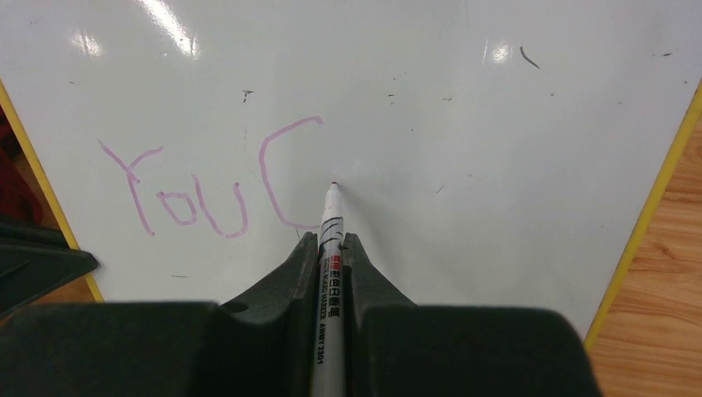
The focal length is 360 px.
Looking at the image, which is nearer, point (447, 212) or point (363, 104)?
point (363, 104)

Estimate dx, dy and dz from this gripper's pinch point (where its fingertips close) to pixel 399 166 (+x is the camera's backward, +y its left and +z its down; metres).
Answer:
(-0.040, -0.033, -0.036)

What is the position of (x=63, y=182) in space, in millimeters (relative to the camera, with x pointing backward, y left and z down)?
(-211, 171, -9)

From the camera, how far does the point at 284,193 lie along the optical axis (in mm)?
203

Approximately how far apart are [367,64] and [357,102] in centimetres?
1.9

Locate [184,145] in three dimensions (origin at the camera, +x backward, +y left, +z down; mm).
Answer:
(-195, 90, -28)

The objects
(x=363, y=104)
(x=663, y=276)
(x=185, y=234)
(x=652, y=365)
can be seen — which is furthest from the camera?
(x=663, y=276)

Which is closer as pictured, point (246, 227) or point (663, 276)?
point (246, 227)

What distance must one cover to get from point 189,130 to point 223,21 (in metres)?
0.06

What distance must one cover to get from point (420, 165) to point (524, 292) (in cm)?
10.8

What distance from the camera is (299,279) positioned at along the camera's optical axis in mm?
95

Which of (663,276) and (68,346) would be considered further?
(663,276)

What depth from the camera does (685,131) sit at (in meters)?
0.17

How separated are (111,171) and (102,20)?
8.2 centimetres

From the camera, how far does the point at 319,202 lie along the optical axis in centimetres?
20.4

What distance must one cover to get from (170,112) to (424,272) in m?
0.17

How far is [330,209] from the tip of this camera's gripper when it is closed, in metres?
0.02

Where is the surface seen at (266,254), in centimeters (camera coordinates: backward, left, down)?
(-22.4, 5.1, 3.6)

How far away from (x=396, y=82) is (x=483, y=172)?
6.6cm

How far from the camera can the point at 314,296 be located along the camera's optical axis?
0.343 feet

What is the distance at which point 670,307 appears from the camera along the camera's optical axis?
0.30 m

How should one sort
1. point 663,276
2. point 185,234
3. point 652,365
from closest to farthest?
point 185,234 < point 652,365 < point 663,276

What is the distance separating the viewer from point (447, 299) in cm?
22.7

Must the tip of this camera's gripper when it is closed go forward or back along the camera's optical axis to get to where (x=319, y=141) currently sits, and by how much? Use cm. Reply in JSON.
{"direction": "forward", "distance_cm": 3.8}

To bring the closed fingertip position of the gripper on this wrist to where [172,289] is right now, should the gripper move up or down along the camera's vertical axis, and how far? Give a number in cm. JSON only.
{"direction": "down", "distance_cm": 4.4}

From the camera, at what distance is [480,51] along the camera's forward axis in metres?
0.16

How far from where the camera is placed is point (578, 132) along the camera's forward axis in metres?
0.17
